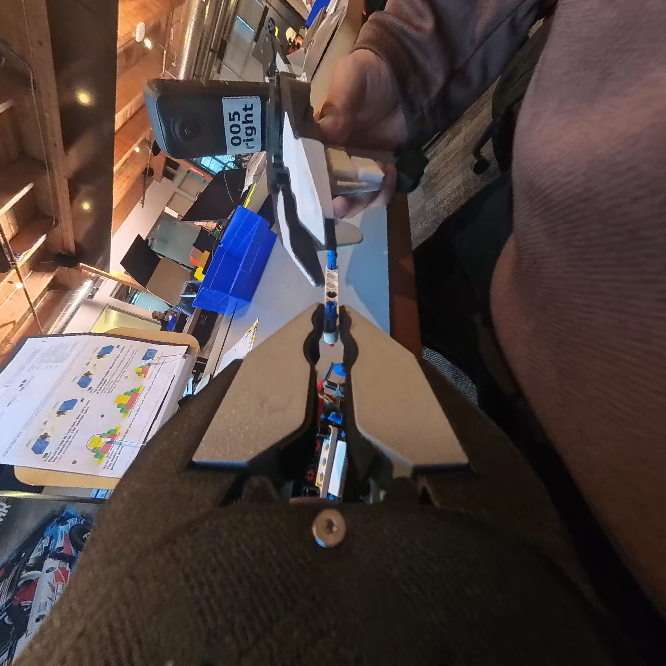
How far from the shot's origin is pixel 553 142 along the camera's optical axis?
9.7 cm

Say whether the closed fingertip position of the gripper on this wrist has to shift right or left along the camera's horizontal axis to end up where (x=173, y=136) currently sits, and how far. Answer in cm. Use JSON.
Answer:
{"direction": "left", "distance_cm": 11.3}

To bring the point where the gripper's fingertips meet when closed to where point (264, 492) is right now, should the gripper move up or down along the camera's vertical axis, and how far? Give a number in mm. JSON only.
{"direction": "down", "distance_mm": 48}

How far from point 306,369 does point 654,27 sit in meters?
0.128

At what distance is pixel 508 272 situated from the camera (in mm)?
140

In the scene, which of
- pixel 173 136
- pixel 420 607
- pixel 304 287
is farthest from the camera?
pixel 304 287

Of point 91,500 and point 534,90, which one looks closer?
point 534,90

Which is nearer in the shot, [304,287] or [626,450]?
[626,450]

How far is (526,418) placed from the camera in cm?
17.4

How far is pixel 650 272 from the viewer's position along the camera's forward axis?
0.070 m

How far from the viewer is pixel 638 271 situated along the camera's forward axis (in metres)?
0.072

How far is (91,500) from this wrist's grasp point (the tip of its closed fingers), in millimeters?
654

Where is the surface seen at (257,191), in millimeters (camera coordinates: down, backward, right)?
(-354, -700, -189)

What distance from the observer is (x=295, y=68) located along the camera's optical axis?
683mm

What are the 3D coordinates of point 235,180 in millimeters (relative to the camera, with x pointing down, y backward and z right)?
(-580, -1062, -371)

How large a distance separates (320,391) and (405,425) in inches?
5.36

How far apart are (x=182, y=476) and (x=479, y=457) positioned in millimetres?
68

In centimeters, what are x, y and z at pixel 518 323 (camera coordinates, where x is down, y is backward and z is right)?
(-0.4, -12.7, 8.4)

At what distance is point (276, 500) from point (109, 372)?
73.6cm

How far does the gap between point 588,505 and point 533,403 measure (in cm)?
4.3

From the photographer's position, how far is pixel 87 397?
22.76 inches

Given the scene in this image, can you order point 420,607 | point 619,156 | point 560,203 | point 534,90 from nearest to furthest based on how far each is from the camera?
point 420,607 → point 619,156 → point 560,203 → point 534,90

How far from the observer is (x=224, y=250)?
2.862 feet

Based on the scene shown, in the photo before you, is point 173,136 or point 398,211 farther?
point 398,211

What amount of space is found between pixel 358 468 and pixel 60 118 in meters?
5.851

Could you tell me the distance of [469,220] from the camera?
27.8 centimetres

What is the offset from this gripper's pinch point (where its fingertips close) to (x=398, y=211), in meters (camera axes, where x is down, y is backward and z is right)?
(-0.101, -0.115, 0.062)
